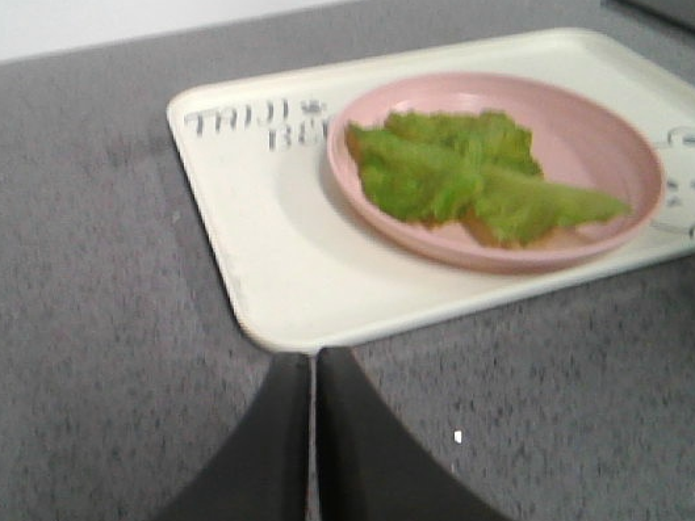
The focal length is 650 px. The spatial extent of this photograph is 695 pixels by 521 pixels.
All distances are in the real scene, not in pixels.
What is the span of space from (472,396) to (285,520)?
23.5 cm

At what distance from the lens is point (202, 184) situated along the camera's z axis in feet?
1.324

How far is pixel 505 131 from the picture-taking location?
412mm

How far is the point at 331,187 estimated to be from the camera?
40.8cm

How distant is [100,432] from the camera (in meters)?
0.269

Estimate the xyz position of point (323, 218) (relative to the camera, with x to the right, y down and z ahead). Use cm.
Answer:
(-1.4, -2.5, 38.4)

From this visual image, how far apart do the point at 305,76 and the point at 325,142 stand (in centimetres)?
9.4

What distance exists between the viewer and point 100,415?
0.900 feet

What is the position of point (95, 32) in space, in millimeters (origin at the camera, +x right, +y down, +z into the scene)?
(-228, -207, 569)

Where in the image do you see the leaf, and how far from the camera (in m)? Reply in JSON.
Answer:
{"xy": [469, 179], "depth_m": 0.373}

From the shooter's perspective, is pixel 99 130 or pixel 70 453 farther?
pixel 99 130

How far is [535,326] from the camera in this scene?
32.6cm

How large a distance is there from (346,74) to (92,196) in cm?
23.0

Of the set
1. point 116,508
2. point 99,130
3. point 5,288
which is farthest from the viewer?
point 99,130

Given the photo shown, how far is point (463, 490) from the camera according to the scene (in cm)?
7.7

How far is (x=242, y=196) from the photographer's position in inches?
15.72

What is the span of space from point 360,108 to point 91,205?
18.6 centimetres

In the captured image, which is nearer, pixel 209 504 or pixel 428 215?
pixel 209 504
